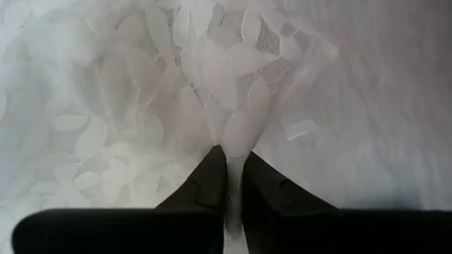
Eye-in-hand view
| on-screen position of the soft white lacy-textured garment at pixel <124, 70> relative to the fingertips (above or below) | above |
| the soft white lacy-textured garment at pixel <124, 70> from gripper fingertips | 79 millimeters |
